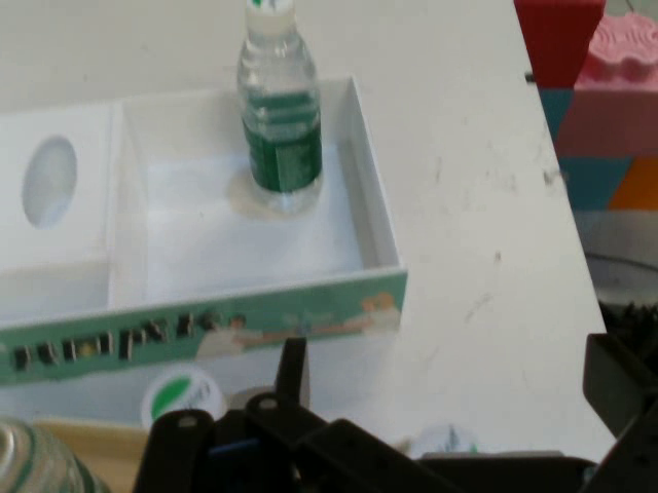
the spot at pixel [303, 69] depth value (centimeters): 42.9
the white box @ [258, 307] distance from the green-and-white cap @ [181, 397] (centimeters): 17.6
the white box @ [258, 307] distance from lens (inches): 16.6
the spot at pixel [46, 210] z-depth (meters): 0.539
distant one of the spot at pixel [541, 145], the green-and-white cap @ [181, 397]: spot at pixel [541, 145]
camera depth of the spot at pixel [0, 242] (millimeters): 437
